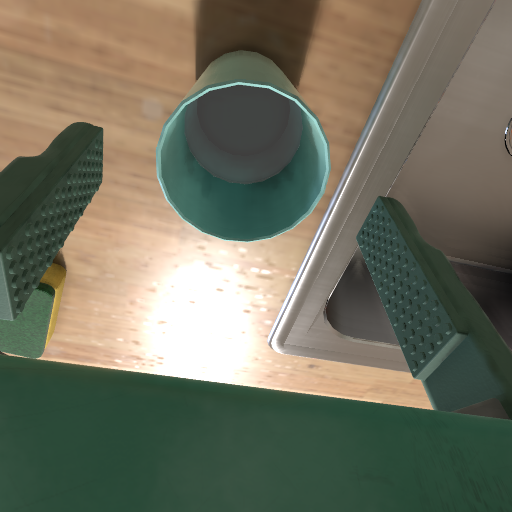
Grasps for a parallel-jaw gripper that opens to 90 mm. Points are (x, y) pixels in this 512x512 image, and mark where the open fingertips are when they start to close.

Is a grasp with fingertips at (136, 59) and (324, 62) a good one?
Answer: No

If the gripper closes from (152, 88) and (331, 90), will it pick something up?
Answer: Yes

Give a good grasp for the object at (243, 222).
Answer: [[166, 110], [319, 112]]

